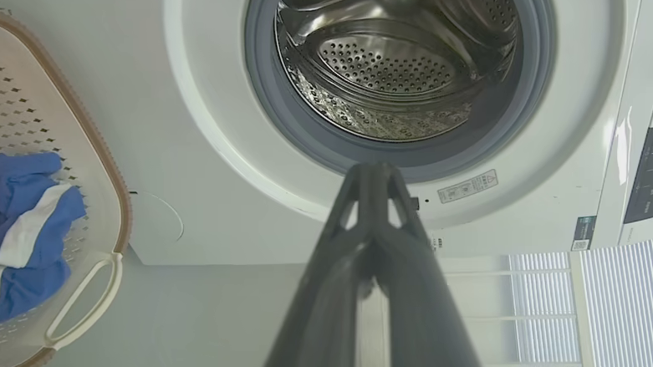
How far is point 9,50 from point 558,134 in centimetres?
58.1

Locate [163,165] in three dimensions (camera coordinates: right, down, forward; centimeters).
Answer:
(-21.4, -2.6, 58.0)

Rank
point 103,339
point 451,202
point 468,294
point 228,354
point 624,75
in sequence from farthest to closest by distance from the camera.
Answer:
point 468,294 → point 228,354 → point 103,339 → point 451,202 → point 624,75

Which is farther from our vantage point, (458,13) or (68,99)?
(458,13)

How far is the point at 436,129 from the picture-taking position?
1.758ft

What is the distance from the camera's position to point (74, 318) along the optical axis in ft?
1.52

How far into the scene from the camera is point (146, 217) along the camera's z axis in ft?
2.15

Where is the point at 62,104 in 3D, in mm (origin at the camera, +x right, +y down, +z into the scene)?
(-276, -84, 466)

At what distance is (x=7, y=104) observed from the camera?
46.3 centimetres

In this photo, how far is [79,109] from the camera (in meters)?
0.47

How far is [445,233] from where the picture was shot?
572 mm

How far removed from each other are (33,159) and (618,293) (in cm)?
199.9

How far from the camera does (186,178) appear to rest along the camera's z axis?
1.934 ft

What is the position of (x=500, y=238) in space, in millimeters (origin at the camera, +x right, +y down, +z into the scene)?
(243, 79, 560)

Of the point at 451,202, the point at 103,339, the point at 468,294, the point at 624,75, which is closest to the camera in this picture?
the point at 624,75

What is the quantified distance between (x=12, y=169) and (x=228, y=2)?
0.28 m

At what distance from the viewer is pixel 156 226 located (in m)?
0.67

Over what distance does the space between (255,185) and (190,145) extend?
96 mm

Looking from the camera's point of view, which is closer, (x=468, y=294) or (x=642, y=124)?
(x=642, y=124)

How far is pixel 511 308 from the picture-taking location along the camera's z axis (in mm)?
1856

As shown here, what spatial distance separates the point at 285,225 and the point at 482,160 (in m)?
0.29

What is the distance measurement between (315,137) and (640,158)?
41.2 centimetres

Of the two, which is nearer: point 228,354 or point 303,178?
point 303,178
